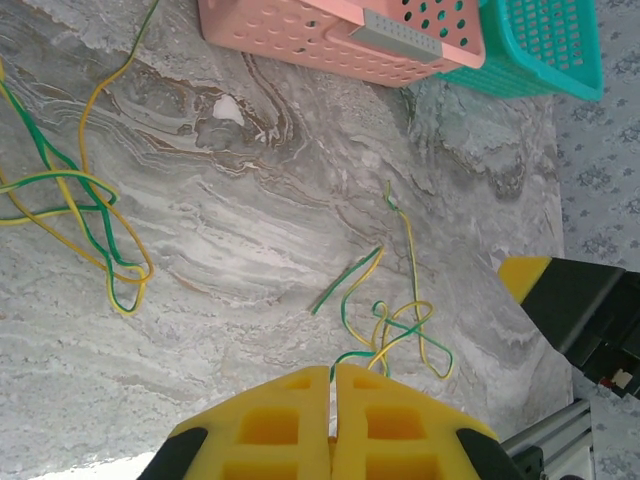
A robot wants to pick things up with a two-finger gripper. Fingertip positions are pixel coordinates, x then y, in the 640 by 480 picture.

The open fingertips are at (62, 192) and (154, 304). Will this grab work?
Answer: No

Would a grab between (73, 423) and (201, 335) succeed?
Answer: No

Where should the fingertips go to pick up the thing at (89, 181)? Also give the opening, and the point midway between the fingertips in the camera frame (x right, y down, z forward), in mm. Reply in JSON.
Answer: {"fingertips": [[41, 155], [151, 310]], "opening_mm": 89, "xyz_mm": [-110, -1, 191]}

